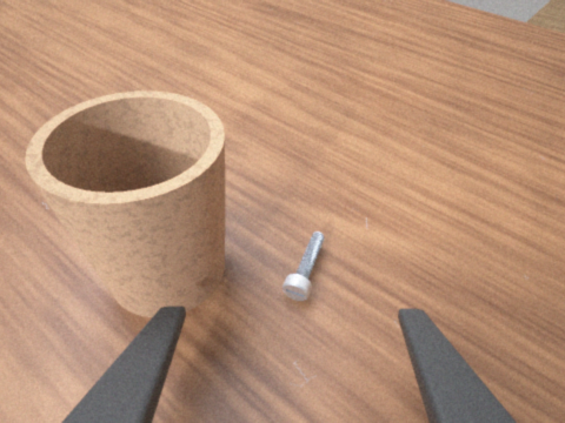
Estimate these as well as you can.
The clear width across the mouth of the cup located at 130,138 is 41 millimeters.
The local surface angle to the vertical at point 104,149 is 4 deg.
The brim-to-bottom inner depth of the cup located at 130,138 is 54 millimeters.
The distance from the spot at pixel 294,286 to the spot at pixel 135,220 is 58 millimeters.
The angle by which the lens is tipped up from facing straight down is 44 deg.
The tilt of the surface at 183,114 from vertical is 3 deg.
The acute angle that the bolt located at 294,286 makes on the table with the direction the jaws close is 71 deg.
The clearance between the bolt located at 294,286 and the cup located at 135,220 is 22 millimeters.
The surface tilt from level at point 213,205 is 86 deg.
